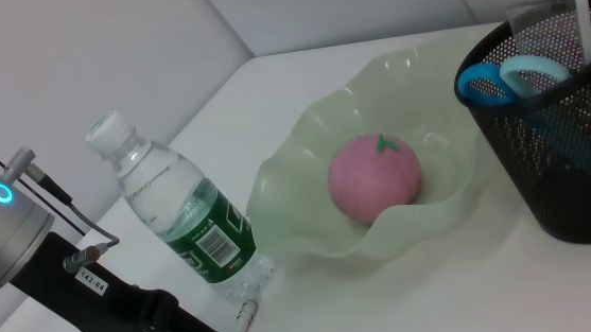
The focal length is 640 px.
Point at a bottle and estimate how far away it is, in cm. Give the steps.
Position in the image: (168, 191)
Endpoints: (98, 122), (262, 286)
Size in pixels = sqrt((262 - 98)^2 + (286 - 122)^2) = 232 px
Real size ≈ 17.9 cm
Depth = focal length * real size / size in pixels = 640 * 17.9 / 232 = 49.4 cm
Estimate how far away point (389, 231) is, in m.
0.394
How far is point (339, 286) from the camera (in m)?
0.454
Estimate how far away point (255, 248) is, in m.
0.506
